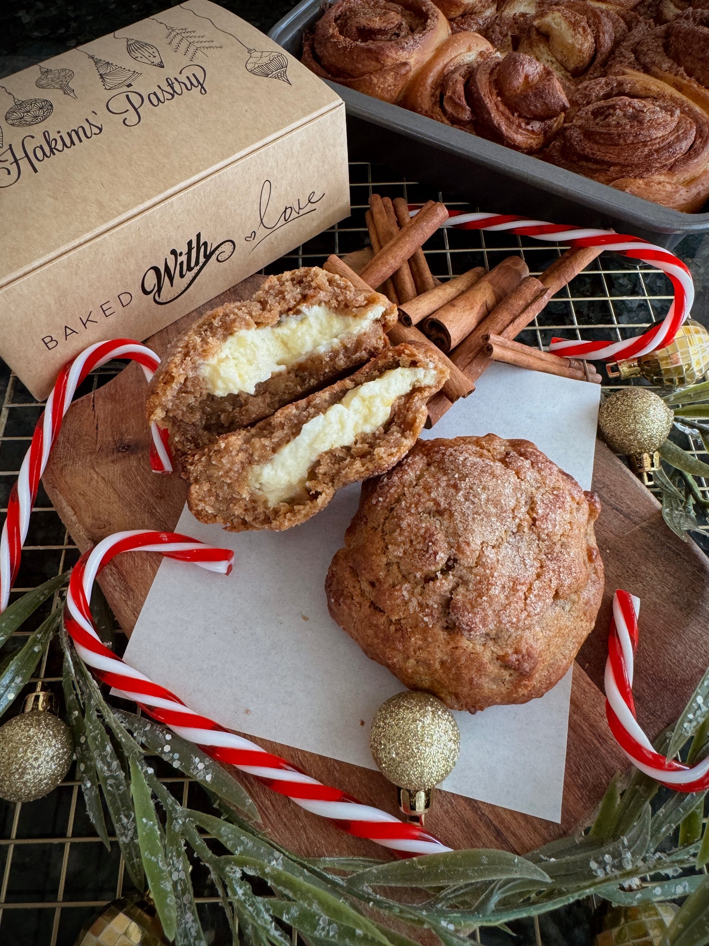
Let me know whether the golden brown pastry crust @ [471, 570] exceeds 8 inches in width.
No.
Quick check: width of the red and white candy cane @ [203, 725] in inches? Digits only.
2.3
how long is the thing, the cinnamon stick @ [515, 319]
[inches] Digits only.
3.8
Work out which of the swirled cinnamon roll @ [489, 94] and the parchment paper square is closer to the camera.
parchment paper square
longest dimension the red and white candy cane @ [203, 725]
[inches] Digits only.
5.5
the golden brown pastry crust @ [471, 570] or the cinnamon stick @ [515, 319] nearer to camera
golden brown pastry crust
